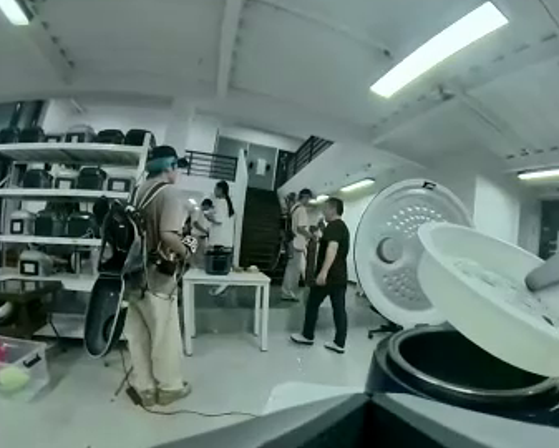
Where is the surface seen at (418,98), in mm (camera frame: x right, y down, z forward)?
(1407, -1447, 2369)

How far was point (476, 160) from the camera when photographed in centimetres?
270.8

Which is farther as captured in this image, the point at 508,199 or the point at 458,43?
the point at 508,199

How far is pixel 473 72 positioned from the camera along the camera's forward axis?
1668 millimetres

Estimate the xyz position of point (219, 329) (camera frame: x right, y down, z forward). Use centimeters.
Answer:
(-75.1, 120.4, 288.0)

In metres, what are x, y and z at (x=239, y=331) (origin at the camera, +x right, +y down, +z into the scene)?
(-0.526, 1.254, 2.920)

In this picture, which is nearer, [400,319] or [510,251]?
[510,251]

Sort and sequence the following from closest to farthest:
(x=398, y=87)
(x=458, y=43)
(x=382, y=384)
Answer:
1. (x=382, y=384)
2. (x=458, y=43)
3. (x=398, y=87)

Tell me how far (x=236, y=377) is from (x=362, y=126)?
333.5 centimetres

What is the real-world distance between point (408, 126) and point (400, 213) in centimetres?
281.9

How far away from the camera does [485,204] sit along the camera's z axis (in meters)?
2.69

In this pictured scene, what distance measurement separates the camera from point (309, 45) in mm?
2116

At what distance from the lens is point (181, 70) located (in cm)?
273.7

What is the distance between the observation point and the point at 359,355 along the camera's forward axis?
87.00 inches

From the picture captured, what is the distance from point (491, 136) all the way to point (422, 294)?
3354 millimetres

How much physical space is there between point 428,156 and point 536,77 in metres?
2.16

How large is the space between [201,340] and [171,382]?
1085mm

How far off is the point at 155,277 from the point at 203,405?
2.872 ft

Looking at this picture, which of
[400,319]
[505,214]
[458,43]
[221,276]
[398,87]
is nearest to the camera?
[400,319]

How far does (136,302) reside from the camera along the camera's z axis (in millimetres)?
1469

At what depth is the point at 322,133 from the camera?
3.25 meters

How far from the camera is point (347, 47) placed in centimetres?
201.7

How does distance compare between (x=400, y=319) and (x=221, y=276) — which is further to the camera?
(x=221, y=276)
